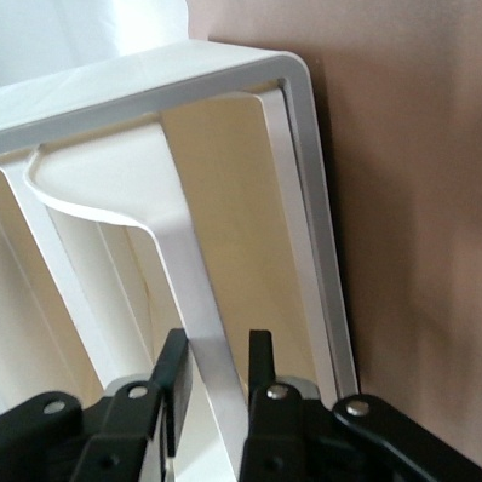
Prompt: I need to center on the white lip at (181, 252). Shift left or right?
Response: left

Prompt: Estimate the camera's range to the white lip at (181, 252).
Response: ~15.2 centimeters

Prompt: Camera frame question: should the TCP go up or down to point at the white lip at (181, 252)?
Response: up

